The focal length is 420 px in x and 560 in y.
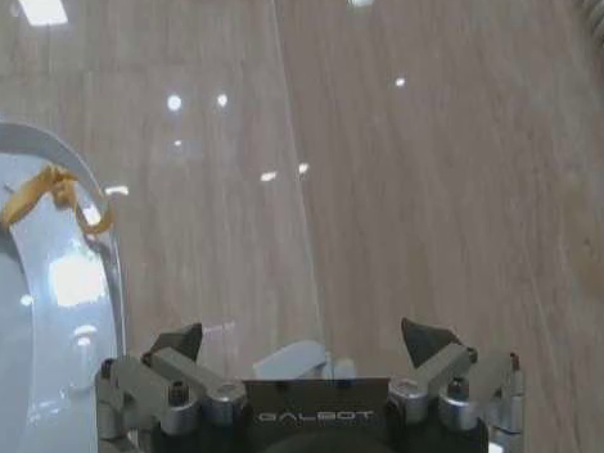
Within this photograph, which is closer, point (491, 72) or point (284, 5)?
point (491, 72)

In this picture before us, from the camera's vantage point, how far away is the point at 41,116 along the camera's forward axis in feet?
2.579

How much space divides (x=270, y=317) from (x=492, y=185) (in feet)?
1.731

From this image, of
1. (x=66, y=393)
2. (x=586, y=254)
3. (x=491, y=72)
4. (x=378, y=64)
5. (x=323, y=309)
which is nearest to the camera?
(x=586, y=254)

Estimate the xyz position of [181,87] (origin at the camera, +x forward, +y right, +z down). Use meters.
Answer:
(0.859, -0.251, -0.218)

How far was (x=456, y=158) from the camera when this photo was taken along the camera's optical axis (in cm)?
35.5

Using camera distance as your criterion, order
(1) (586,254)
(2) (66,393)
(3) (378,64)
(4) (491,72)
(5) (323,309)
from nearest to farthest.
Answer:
(1) (586,254)
(4) (491,72)
(2) (66,393)
(3) (378,64)
(5) (323,309)

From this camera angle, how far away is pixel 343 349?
68.6 centimetres

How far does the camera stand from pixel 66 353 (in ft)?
1.263

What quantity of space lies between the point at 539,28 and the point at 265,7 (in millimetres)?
771

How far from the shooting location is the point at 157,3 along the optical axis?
34.92 inches

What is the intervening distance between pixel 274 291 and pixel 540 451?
21.45 inches

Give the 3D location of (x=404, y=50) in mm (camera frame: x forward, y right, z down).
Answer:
(426, 104, -135)

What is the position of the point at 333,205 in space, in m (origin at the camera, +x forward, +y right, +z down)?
(0.674, 0.050, -0.026)

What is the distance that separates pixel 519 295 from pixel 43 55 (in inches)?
35.37

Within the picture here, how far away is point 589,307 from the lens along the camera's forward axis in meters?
0.247

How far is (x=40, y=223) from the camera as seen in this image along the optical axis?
17.64 inches

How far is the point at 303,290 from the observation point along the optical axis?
80.4 cm

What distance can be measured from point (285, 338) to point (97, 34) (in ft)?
1.995

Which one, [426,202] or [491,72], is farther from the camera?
[426,202]

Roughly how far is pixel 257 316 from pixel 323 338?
0.126 meters

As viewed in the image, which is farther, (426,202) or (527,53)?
(426,202)

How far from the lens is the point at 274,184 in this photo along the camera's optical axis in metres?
0.849
